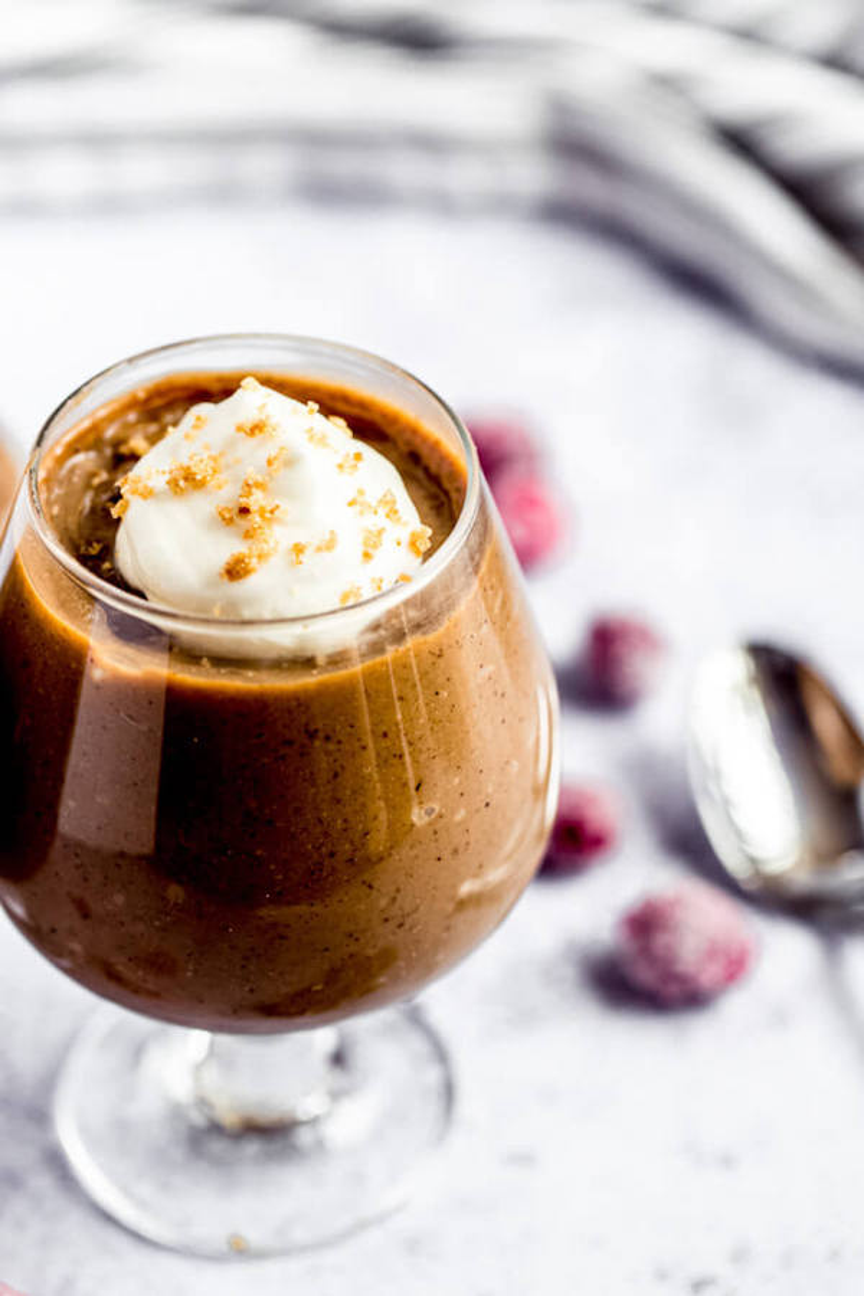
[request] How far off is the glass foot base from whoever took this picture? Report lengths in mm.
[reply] 354 mm.
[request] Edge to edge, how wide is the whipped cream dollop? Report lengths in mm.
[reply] 35 mm.
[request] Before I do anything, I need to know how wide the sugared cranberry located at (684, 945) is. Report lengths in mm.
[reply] 16 mm.
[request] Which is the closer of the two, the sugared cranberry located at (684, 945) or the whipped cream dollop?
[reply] The whipped cream dollop.
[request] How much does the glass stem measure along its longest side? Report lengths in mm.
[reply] 21 mm.
